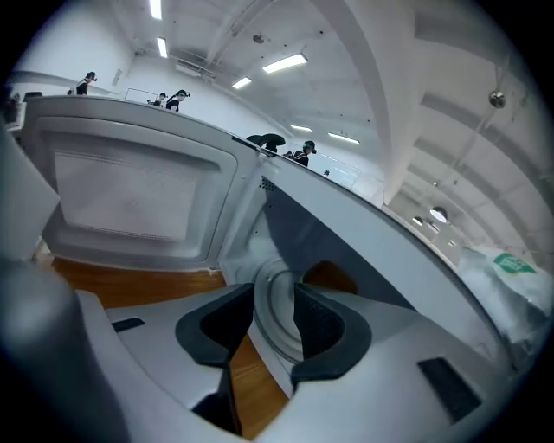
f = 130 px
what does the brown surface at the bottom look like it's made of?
wood
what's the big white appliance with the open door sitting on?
a brown wooden surface
how far away is the spot at column 273, row 322 from the camera in this shot
18.2 cm
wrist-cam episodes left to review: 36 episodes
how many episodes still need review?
36 episodes
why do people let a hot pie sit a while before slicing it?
Resting lets the filling cool and set so the slices hold together.
Estimate how far from the lens the surface at column 337, row 167 is.
469.5 cm
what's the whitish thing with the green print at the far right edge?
It looks like a plastic bag with green printing on it.
What's the spatial distance between the spot at column 273, row 322 and the surface at column 200, row 287?
14.5 cm
